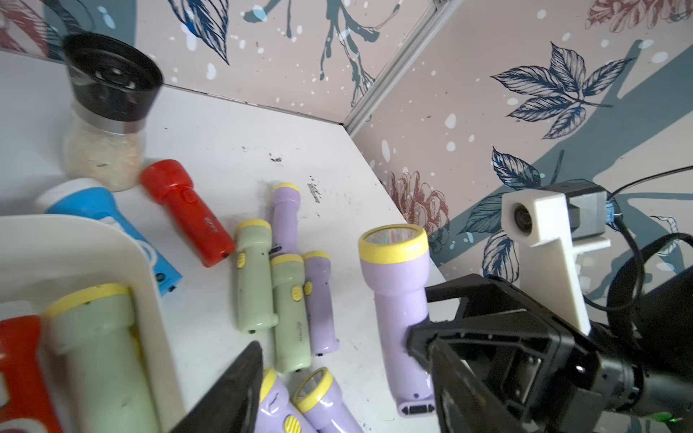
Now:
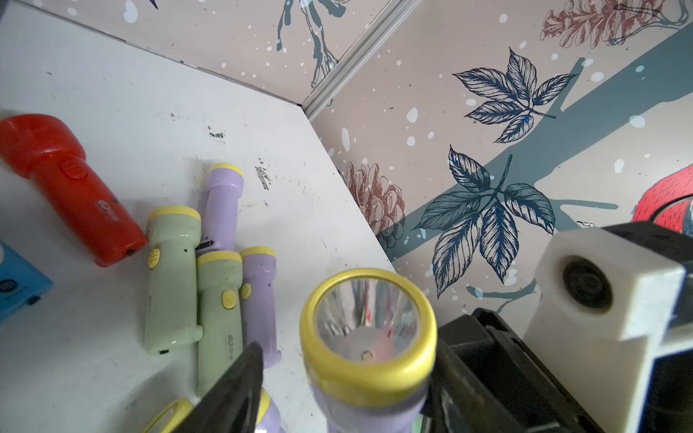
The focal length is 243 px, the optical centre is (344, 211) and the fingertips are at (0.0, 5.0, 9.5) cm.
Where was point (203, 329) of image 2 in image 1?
[278, 317]
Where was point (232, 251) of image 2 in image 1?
[296, 254]
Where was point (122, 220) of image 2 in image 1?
[220, 231]
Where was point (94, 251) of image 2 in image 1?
[202, 255]
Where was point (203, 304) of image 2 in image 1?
[277, 296]
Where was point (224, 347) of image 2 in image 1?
[295, 331]
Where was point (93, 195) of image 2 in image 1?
[201, 214]
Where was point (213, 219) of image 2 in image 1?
[280, 229]
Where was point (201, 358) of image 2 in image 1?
[278, 339]
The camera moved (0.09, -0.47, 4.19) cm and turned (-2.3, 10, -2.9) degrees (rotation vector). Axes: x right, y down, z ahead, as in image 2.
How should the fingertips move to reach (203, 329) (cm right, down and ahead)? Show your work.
Same point in image 1: (278, 317)
Lens distortion: small
With the camera's turn undone = (278, 317) rotated by (2.3, -10, 2.9) degrees = (226, 308)
Disparity in x = 226 − 203 = 23 px
Pixels from centre = 226 − 344 = -118 px
Depth = (focal length × move right − pixels from centre × move ahead) / disparity = (243 × 0.09 − (-118) × 4.19) / 23 = (21.87 − (-494.42)) / 23 = 516.29 / 23 = 22.4 cm
Right of the camera ≈ -13.1 cm
Down from the camera ≈ 10.2 cm
Offset = (right, down, depth) − fingertips = (-13.1, 10.2, 22.4) − (0.0, 5.0, 9.5) = (-13.1, 5.2, 12.9) cm
Between the fingers? no
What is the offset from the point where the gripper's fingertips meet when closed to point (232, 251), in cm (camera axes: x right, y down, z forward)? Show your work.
Same point in image 1: (296, 254)
Lens distortion: small
With the camera's turn undone = (296, 254) rotated by (2.3, -10, 2.9) degrees = (248, 242)
Disparity in x = 248 − 232 = 16 px
Pixels from centre = 248 − 344 = -96 px
Depth = (focal length × move right − pixels from centre × move ahead) / disparity = (243 × 0.09 − (-96) × 4.19) / 16 = (21.87 − (-402.24)) / 16 = 424.11 / 16 = 26.5 cm
Right of the camera ≈ -12.2 cm
Down from the camera ≈ 4.1 cm
Offset = (right, down, depth) − fingertips = (-12.2, 4.1, 26.5) − (0.0, 5.0, 9.5) = (-12.2, -0.9, 17.0) cm
Between the fingers? no
